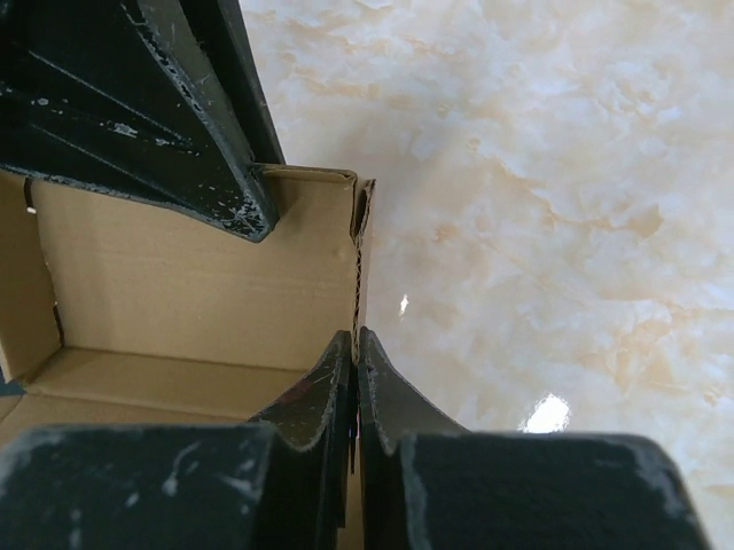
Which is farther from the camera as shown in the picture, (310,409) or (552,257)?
(552,257)

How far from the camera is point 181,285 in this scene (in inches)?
6.67

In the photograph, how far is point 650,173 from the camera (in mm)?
254

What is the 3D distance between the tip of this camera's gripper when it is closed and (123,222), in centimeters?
9.4

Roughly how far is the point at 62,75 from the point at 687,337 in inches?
11.46

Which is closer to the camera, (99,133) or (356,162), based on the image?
(99,133)

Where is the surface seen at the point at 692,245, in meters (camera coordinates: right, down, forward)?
(0.180, -0.018, 0.246)

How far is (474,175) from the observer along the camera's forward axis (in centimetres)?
26.9

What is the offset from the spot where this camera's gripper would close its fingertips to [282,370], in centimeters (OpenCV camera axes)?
(-3.1, 1.7, 3.4)

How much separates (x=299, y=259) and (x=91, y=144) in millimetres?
71

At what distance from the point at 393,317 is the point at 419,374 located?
36mm

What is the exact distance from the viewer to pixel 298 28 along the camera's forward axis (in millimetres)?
299

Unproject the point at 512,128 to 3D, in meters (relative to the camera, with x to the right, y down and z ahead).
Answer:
(0.087, -0.090, 0.269)

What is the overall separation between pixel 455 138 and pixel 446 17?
0.267 feet

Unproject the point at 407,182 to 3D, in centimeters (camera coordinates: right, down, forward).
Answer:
(2.5, -5.9, 27.5)

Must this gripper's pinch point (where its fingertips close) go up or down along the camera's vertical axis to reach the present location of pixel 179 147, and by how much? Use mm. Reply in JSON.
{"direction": "up", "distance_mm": 53}

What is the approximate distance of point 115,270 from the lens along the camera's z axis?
0.555 ft

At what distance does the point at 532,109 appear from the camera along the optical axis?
0.27 meters

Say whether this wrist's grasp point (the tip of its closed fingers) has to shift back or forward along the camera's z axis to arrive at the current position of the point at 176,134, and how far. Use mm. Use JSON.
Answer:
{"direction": "back", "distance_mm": 39}

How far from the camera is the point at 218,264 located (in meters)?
0.16

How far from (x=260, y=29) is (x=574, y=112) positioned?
0.693ft

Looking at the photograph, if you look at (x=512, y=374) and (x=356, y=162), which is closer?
(x=512, y=374)

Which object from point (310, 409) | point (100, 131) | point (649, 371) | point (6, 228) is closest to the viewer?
point (310, 409)

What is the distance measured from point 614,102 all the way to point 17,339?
1.043 feet

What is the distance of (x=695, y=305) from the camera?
0.24 metres

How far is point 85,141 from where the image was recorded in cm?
11.1

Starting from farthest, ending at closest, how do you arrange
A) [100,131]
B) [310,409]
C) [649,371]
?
[649,371], [100,131], [310,409]
